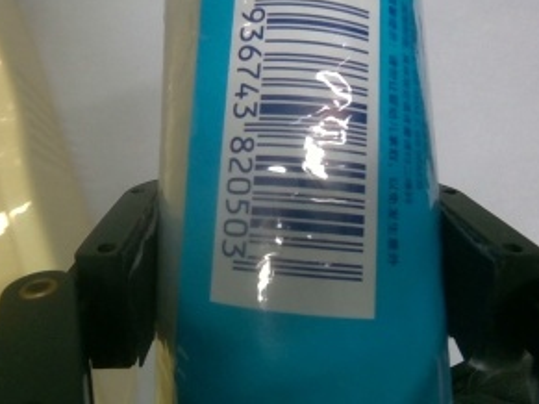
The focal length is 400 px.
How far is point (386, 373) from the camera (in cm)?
6.6
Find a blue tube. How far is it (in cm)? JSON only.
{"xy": [300, 145], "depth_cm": 7.0}
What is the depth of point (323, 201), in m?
0.068
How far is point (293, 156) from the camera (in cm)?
6.9
